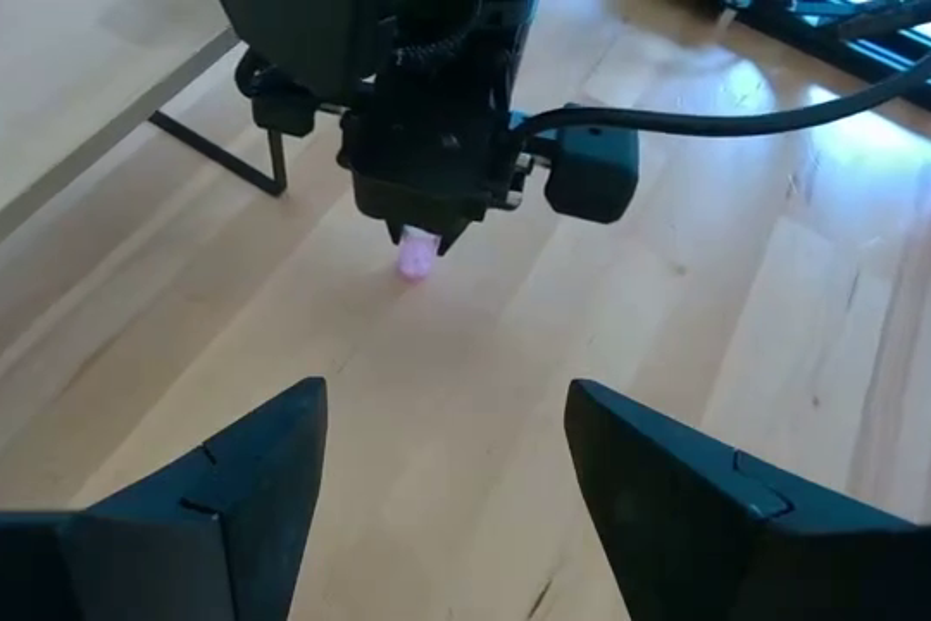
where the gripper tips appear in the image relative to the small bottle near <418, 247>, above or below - Below.
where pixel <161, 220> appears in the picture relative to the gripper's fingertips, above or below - Above.
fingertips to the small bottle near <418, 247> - 269 millimeters.
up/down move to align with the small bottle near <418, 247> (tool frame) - Down by 29 millimeters.
